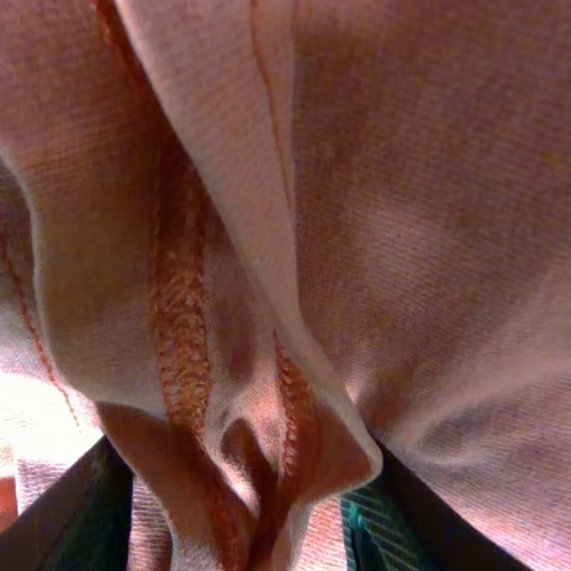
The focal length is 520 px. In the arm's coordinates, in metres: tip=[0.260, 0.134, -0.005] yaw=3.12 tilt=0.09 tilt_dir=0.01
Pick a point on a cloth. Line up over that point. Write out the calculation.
Cloth: at (312, 274)
Going straight down, the gripper lands at: (230, 471)
Gap right in the image ≈ 0.012 m
Gap up in the image ≈ 0.040 m
Image right, in the arm's axes = (cos(yaw), sin(yaw)) = (cos(3.12), sin(3.12)) = (-1.000, 0.022)
Image up, in the arm's axes = (-sin(yaw), cos(yaw)) = (-0.022, -1.000)
Move = gap right × image right + gap up × image up = 0.012 × (-1.000, 0.022) + 0.040 × (-0.022, -1.000) = (-0.013, -0.040) m
Target = tip + move = (0.260, 0.134) + (-0.013, -0.040) = (0.247, 0.094) m
Distance to move = √((-0.013)² + (-0.040)²) = 0.042 m
Already lined up (within 0.02 m)? 0.042 ≥ 0.02, so no
